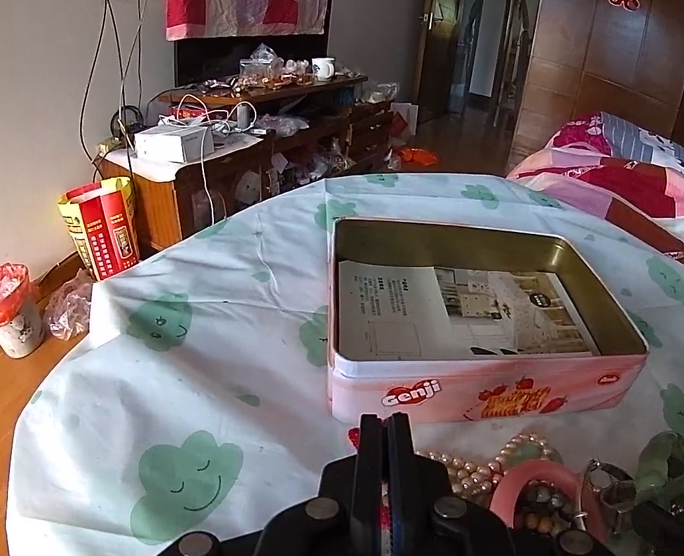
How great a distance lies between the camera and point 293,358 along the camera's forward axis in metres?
0.242

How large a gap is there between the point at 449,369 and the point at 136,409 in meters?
0.163

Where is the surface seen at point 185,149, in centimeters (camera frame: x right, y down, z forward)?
(-43.9, -36.3, 103.9)

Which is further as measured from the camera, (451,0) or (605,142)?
(451,0)

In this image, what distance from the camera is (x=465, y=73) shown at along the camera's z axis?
400.8 centimetres

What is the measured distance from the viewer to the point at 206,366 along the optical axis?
0.223 m

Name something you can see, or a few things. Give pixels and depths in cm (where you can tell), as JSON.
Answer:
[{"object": "pink open tin", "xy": [479, 394], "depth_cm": 19.7}, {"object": "small bin", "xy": [10, 315]}, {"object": "wooden cabinet", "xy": [255, 156], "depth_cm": 134.7}]

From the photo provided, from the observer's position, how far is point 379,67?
2500 mm

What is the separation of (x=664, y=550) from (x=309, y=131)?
5.399 ft

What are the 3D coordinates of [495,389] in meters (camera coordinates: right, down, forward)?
(0.080, 0.058, 0.196)

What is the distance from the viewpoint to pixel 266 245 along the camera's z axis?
1.106ft

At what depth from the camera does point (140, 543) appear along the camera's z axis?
129 mm

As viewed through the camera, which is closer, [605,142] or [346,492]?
[346,492]

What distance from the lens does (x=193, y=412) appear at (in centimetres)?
19.0

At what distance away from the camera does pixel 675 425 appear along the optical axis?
0.196m

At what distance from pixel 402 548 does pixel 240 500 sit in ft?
0.384

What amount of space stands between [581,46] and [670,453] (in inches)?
123.70

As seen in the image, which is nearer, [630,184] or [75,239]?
[630,184]
